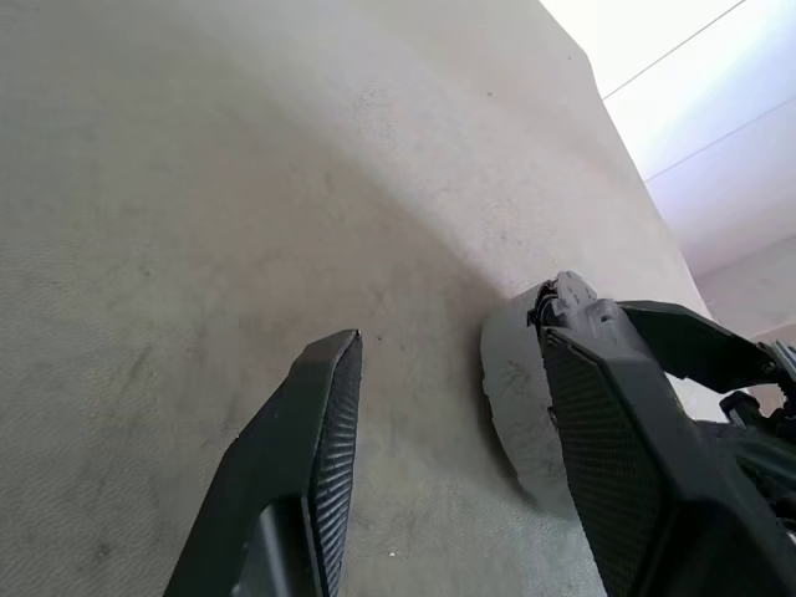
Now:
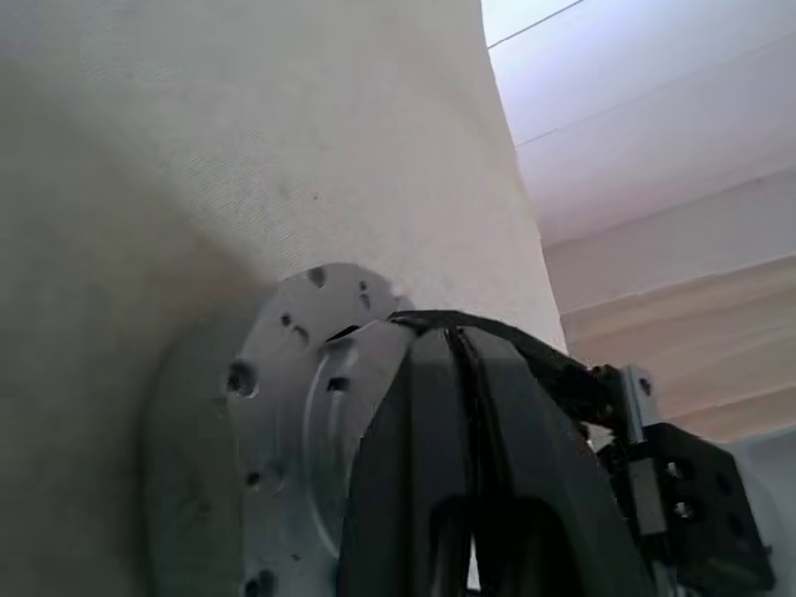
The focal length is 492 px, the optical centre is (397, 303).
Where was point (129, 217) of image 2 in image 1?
[445, 256]
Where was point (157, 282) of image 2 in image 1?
[464, 292]
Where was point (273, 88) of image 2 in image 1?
[481, 173]
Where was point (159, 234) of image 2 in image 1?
[458, 265]
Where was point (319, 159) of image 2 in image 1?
[515, 215]
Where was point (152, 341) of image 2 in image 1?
[470, 323]
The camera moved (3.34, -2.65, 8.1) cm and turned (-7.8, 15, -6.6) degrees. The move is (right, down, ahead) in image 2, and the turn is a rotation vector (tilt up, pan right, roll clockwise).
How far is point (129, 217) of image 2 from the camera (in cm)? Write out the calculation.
In image 1: (445, 256)
Lens distortion: small
Without the rotation = (445, 256) rotated by (7.8, -15, 6.6) degrees = (324, 185)
Parallax in x = 324 - 129 = 195 px
Pixels from centre = 324 - 397 = -73 px
Depth = (focal length · move right - pixels from centre · move ahead) / parallax = (492 · 3.34 - (-73) · 8.1) / 195 = (1643.28 - (-591.3)) / 195 = 2234.58 / 195 = 11.5 cm
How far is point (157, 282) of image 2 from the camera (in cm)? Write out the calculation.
In image 1: (464, 292)
Lens distortion: small
Without the rotation = (464, 292) rotated by (7.8, -15, 6.6) degrees = (339, 225)
Parallax in x = 339 - 157 = 182 px
Pixels from centre = 339 - 397 = -58 px
Depth = (focal length · move right - pixels from centre · move ahead) / parallax = (492 · 3.34 - (-58) · 8.1) / 182 = (1643.28 - (-469.8)) / 182 = 2113.08 / 182 = 11.6 cm
